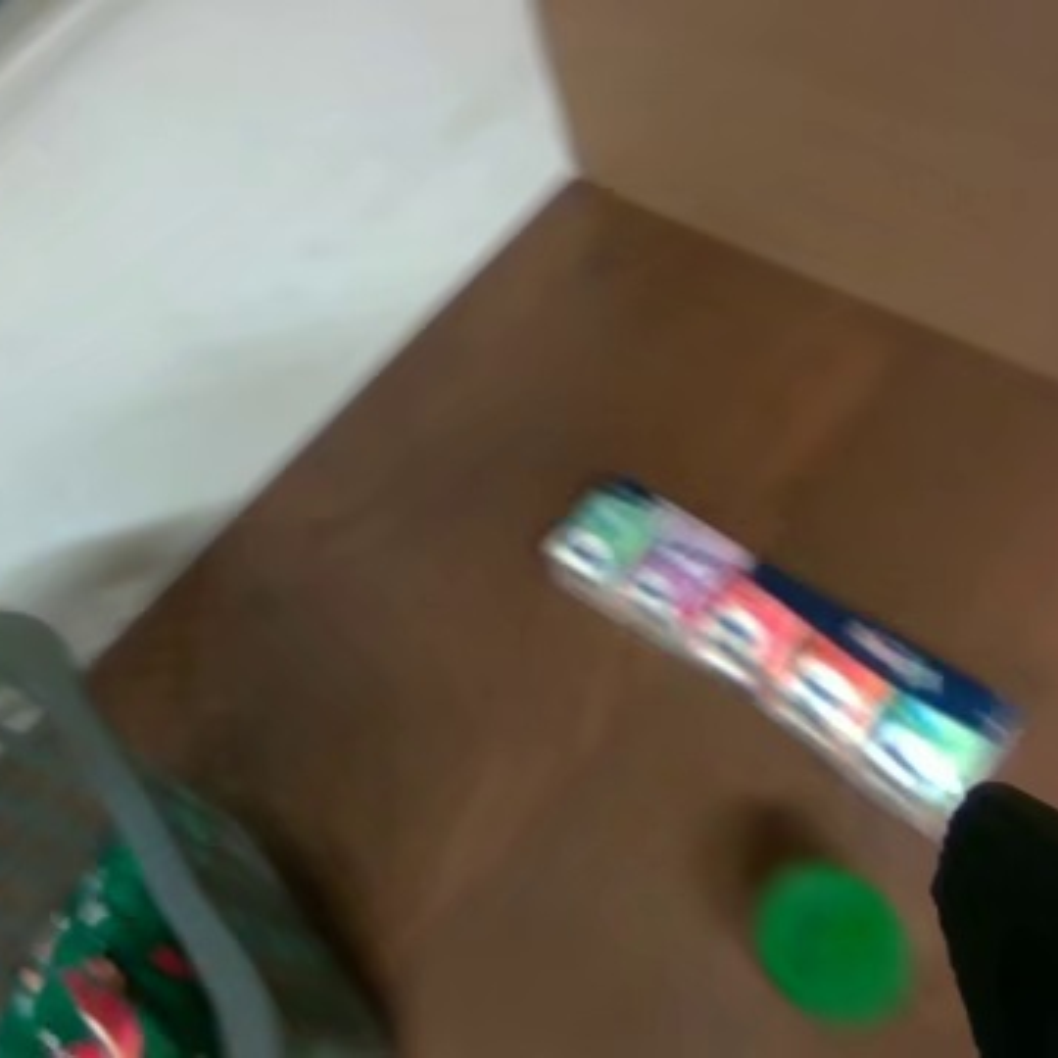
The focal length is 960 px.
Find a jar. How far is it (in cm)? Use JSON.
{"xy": [833, 936], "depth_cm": 44.0}
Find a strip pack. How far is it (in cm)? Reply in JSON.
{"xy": [780, 650], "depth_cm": 53.4}
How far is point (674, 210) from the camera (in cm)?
78.0
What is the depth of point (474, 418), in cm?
76.3
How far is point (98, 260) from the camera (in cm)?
60.3
